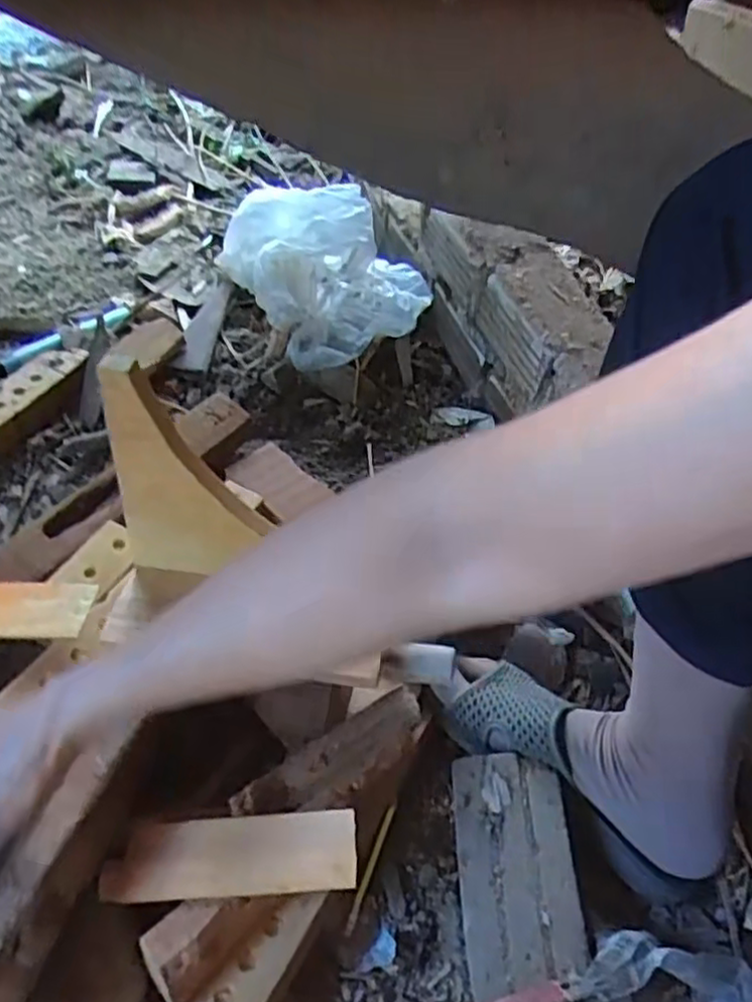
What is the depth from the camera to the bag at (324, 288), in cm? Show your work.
Opposite edges: (253, 190), (365, 350)
Real span parallel to the image plane ~ 24.1 cm
Apparent span = sqrt((365 - 253)**2 + (350 - 190)**2) = 195 px
Focal length ~ 710 px
Depth = focal length * real span / apparent span = 710 * 24.1 / 195 = 87.7 cm
